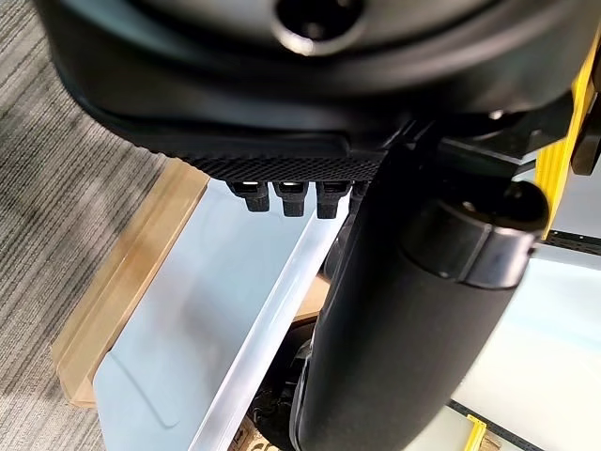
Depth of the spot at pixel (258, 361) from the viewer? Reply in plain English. In this image, the depth of the spot at pixel (258, 361) is roughly 0.261 metres.
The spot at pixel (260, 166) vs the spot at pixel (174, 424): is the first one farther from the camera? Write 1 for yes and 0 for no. 0
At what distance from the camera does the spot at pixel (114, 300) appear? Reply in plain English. The distance between the lens and the spot at pixel (114, 300) is 0.543 metres.
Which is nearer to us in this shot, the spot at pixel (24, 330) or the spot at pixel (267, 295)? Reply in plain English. From the camera's viewpoint, the closer of the spot at pixel (24, 330) and the spot at pixel (267, 295) is the spot at pixel (267, 295).
